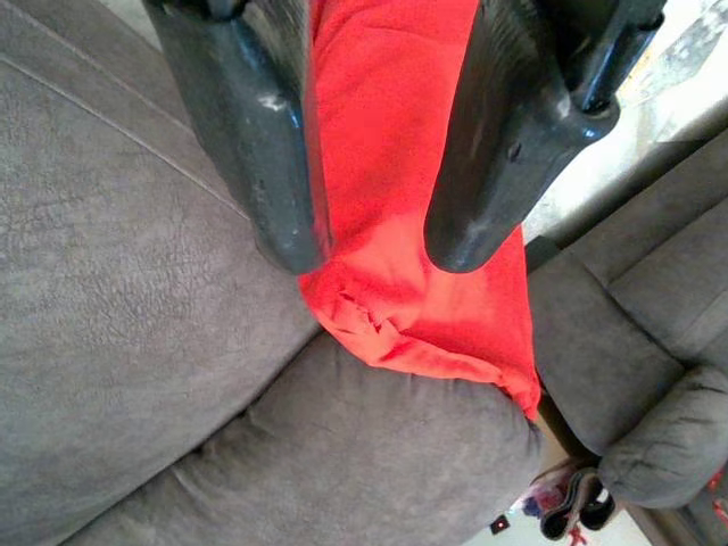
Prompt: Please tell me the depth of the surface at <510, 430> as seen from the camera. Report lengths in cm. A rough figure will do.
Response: around 39cm

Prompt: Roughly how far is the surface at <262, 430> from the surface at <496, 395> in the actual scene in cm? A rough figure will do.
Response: around 20cm

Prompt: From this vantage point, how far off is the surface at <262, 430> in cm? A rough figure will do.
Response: around 39cm

